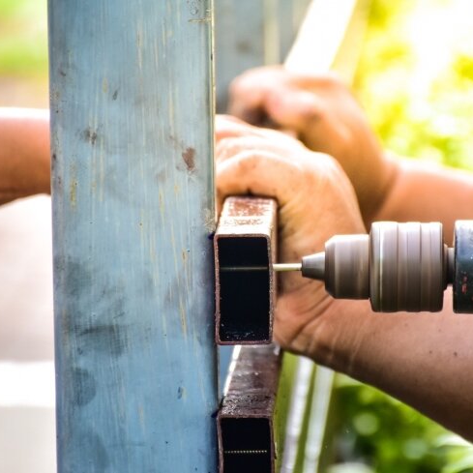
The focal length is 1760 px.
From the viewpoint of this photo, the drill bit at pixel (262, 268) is 81.1 cm away.
